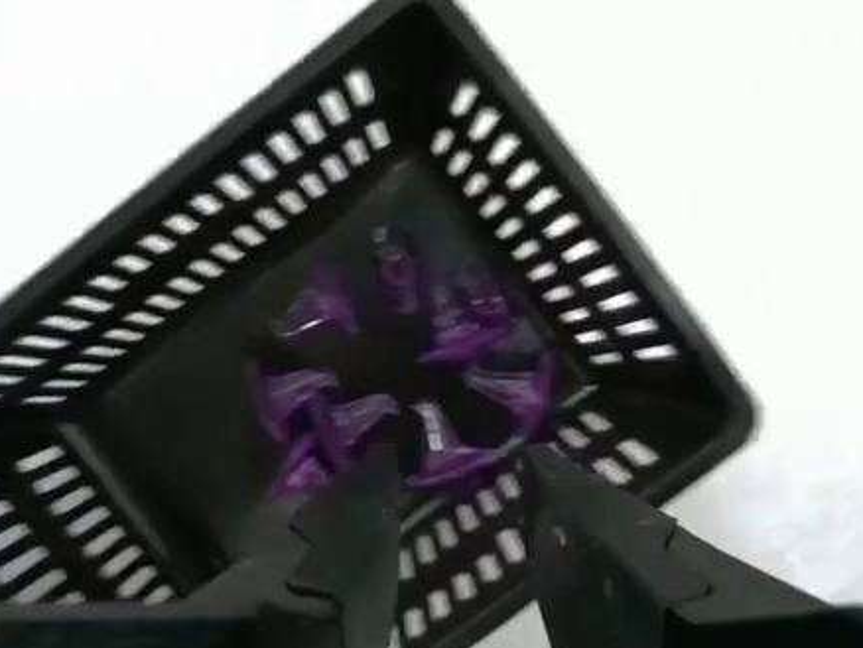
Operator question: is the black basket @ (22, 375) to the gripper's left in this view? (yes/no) yes
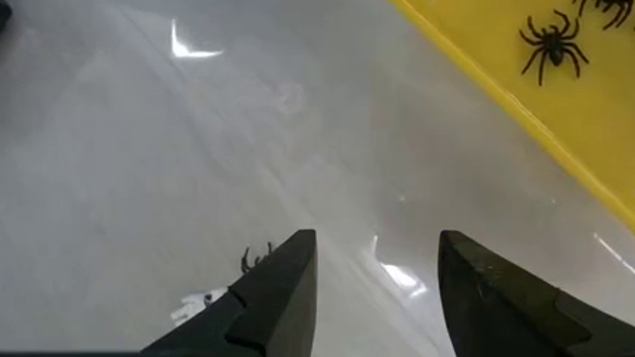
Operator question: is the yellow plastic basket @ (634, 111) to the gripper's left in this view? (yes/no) no
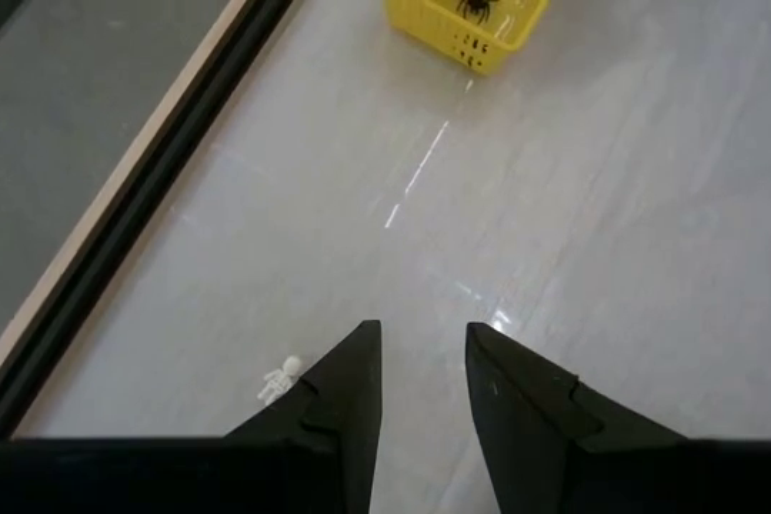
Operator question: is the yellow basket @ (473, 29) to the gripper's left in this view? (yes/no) no
